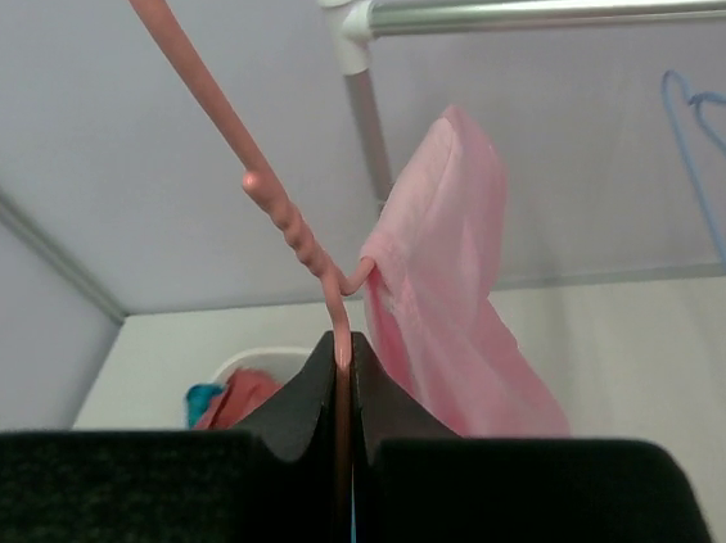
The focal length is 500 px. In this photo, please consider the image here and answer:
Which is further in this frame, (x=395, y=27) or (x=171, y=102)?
(x=171, y=102)

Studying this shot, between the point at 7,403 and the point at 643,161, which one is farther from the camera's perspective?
the point at 7,403

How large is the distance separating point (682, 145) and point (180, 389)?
0.837 meters

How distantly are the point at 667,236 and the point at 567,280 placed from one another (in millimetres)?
150

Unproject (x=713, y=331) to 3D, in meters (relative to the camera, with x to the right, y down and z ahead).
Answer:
(0.474, 0.082, 0.681)

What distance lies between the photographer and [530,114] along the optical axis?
60.3 cm

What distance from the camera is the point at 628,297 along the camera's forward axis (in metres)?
0.749

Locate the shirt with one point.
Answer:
(449, 301)

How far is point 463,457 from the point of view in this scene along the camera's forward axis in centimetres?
3.4

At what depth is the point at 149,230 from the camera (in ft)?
2.759

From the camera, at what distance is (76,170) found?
75.5cm

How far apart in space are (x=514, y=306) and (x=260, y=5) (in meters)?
0.551

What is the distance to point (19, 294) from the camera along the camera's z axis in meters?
0.851

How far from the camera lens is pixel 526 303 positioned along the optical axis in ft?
2.599

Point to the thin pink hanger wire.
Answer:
(301, 244)

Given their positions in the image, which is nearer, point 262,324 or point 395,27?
point 395,27

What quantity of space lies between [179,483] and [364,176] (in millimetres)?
684

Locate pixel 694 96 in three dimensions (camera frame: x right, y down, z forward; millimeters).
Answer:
(361, -190, 553)

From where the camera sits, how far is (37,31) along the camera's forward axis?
23.29 inches
